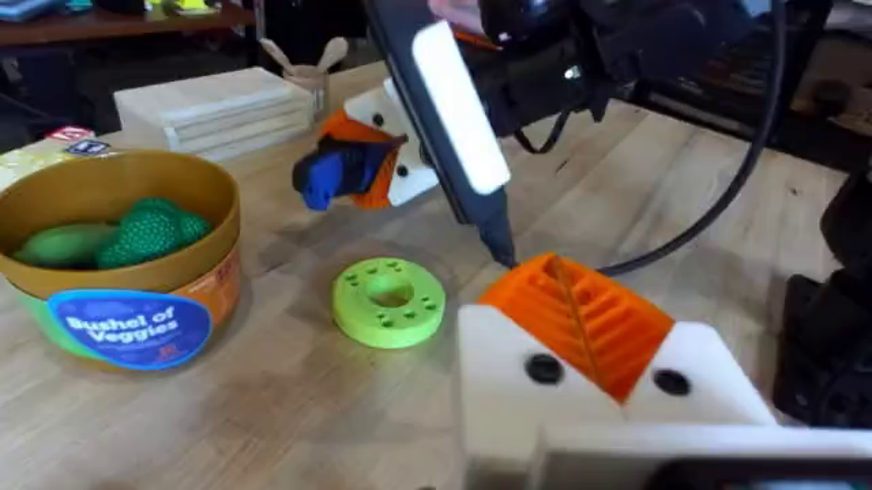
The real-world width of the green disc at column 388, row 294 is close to 8.5 centimeters.
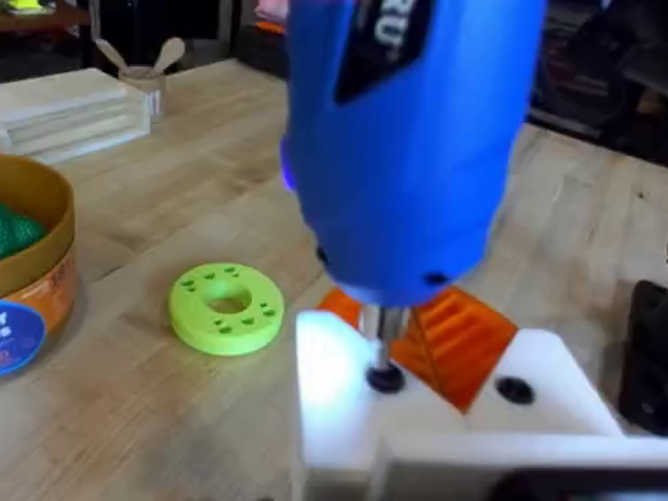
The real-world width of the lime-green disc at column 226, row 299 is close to 8.4 centimeters.
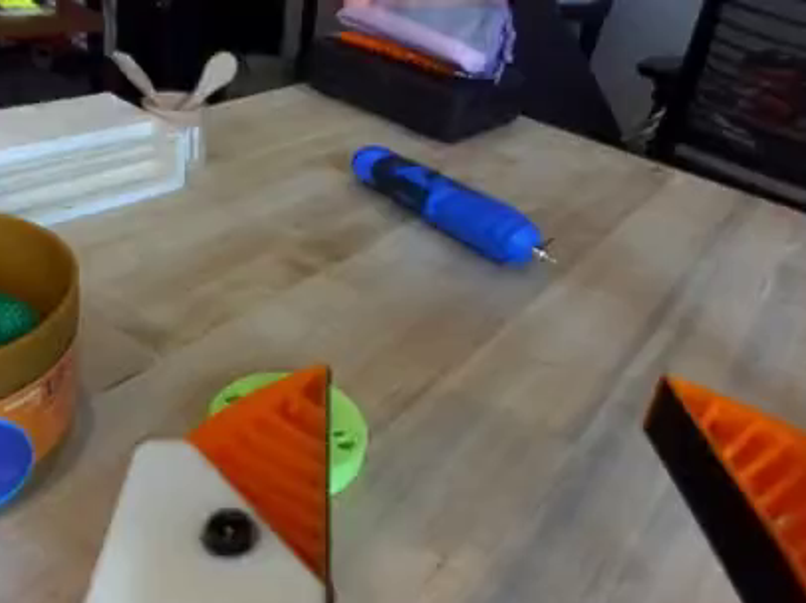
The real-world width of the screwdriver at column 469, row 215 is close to 4.2 centimeters.
